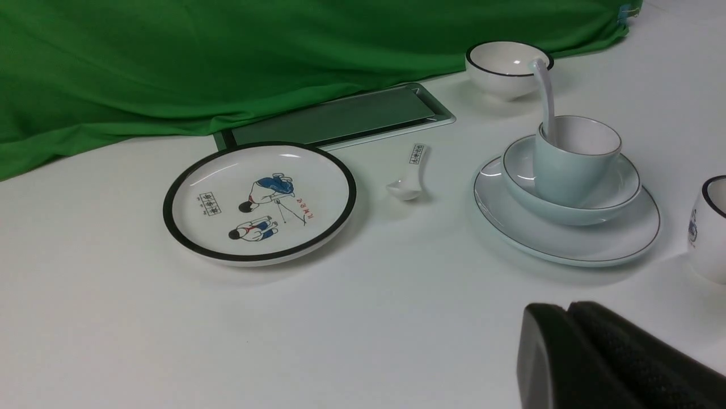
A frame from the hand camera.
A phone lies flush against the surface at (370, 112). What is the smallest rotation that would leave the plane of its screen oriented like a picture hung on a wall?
89°
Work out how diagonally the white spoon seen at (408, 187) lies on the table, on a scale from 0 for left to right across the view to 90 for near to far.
77°
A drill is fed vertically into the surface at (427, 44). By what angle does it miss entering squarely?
88°
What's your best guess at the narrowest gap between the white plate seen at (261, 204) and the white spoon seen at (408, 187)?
3.3 cm
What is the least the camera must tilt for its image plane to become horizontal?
50°
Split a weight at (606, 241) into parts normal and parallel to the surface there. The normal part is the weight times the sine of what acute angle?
87°
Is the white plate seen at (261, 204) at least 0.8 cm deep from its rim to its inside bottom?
yes
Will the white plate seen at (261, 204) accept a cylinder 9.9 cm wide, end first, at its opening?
yes
